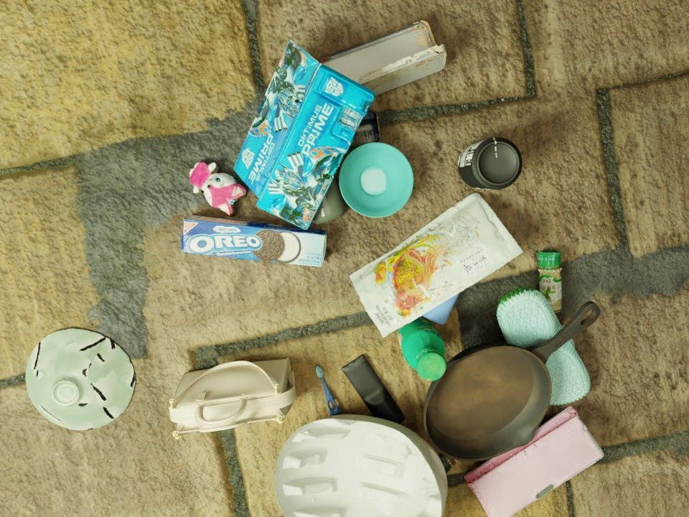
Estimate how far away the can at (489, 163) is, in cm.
107.0
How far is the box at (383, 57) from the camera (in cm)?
106.4
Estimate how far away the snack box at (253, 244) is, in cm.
107.8
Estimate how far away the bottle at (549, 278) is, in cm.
116.4
